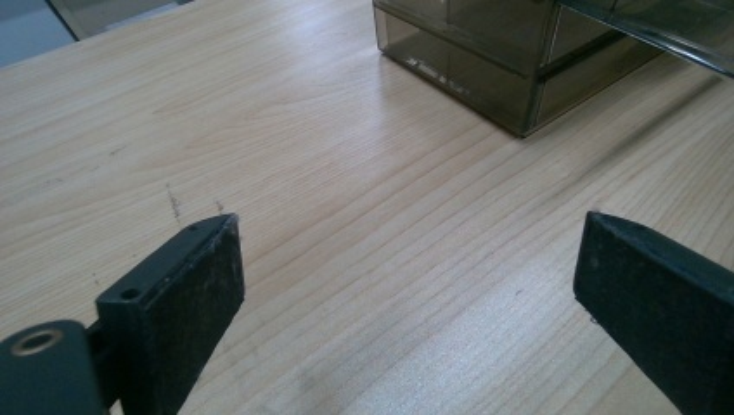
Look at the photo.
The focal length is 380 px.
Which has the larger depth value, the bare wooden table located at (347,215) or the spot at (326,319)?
The bare wooden table located at (347,215)

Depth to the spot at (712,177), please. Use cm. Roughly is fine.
Around 17 cm

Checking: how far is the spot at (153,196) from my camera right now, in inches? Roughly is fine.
Around 8 in

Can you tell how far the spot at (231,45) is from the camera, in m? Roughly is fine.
Around 0.31 m

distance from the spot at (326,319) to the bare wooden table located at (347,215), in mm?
Around 52 mm

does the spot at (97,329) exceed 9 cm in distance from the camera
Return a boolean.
False

